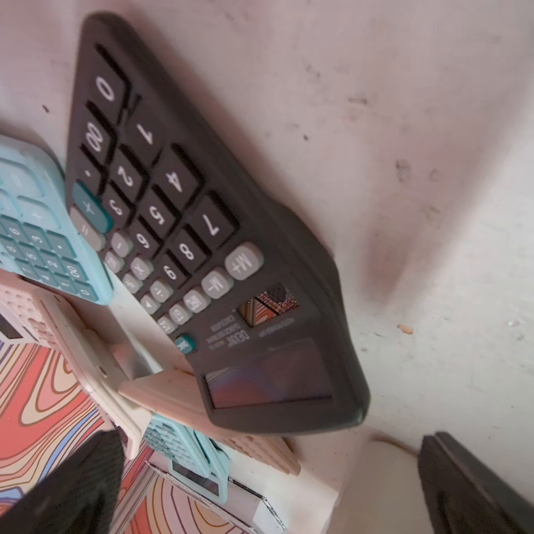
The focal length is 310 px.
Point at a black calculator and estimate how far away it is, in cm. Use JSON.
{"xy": [223, 264], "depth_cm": 11.9}
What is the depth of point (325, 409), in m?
0.116
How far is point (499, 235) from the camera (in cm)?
8.8
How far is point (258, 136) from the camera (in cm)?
10.3
